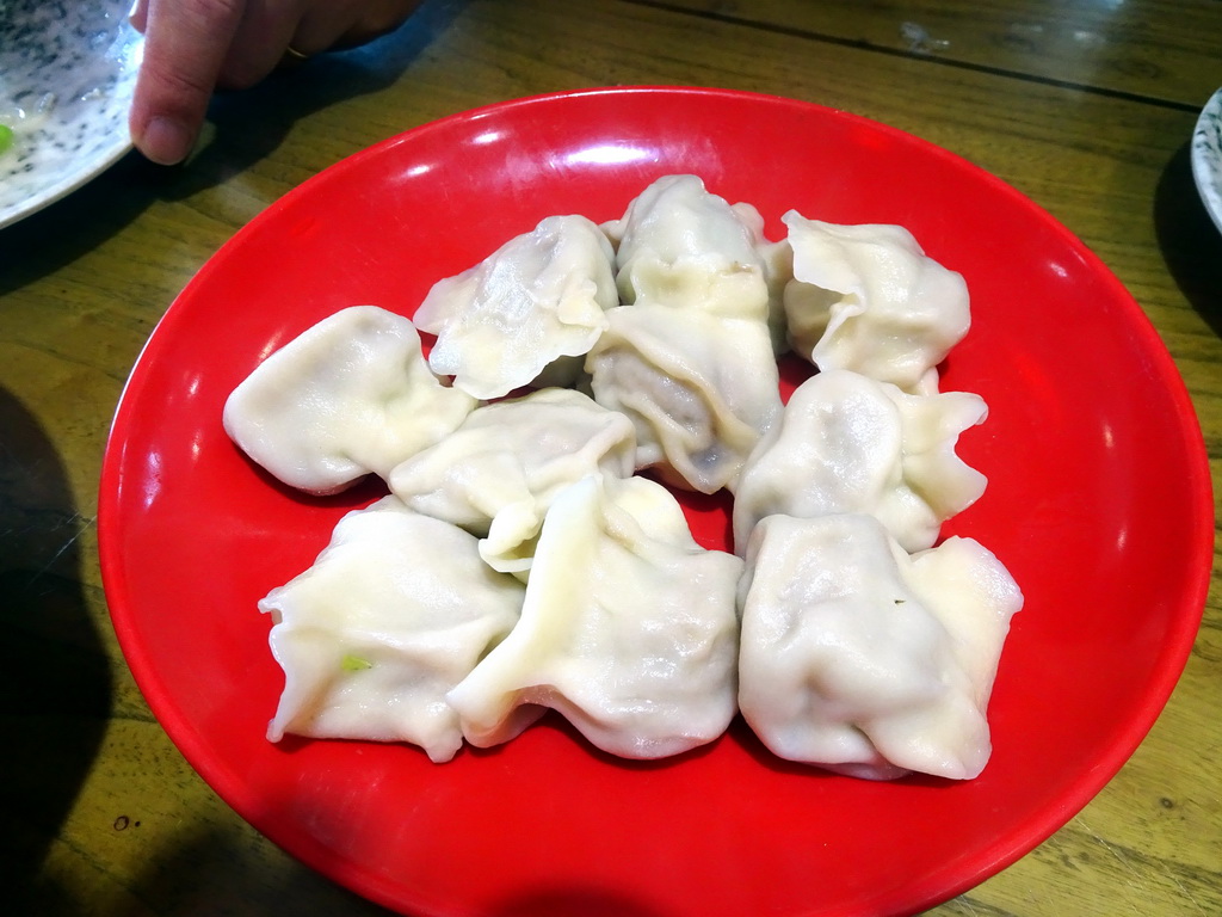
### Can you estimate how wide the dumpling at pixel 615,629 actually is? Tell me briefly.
Somewhere near 5 centimeters.

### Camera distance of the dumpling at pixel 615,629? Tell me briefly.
The camera is 21 centimeters from the dumpling at pixel 615,629.

